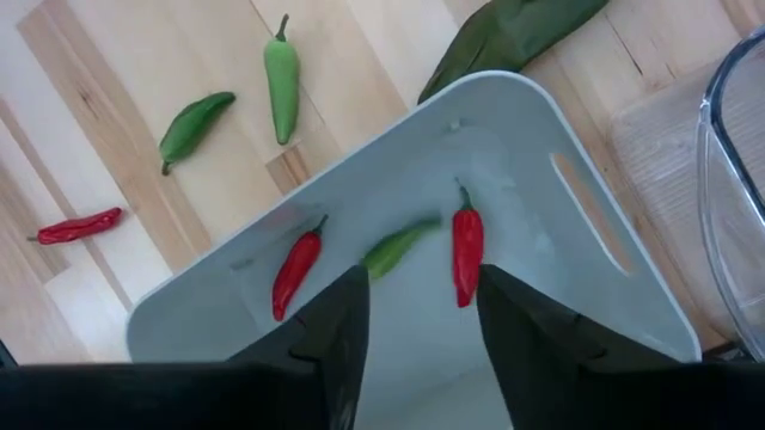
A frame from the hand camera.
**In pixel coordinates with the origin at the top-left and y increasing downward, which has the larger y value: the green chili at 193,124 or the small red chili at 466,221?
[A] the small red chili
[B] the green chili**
A

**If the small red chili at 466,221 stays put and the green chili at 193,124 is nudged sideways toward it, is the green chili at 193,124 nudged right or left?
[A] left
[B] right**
B

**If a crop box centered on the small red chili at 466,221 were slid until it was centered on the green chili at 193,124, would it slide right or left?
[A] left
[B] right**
A

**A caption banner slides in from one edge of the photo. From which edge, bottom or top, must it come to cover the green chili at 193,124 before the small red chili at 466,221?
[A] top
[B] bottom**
A

